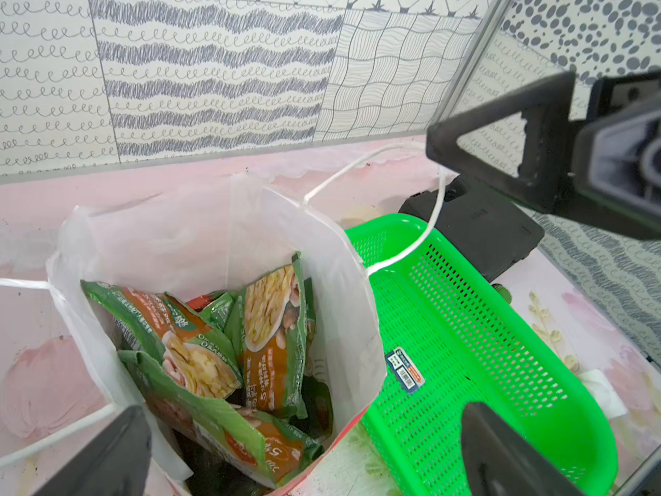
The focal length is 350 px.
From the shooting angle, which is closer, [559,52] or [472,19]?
[559,52]

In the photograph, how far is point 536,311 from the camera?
2.162ft

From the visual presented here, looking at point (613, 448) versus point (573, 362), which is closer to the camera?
point (613, 448)

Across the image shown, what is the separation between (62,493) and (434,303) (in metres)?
0.56

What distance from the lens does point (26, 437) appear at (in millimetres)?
349

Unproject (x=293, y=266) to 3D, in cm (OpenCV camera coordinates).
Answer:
(-3.5, 1.4, 31.2)

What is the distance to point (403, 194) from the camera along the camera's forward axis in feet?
2.51

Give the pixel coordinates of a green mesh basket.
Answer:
(385, 224)

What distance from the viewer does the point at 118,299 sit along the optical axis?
0.25 metres

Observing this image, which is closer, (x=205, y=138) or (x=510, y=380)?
(x=510, y=380)

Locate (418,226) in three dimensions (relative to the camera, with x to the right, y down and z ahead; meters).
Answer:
(0.137, -0.034, 0.567)

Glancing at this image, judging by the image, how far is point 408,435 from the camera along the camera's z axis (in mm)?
461

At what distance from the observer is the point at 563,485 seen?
2.84 inches

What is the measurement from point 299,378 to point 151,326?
122 millimetres

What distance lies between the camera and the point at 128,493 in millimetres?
85

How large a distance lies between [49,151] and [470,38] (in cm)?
91.2

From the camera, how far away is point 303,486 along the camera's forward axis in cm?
39.7

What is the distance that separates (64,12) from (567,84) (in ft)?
1.90
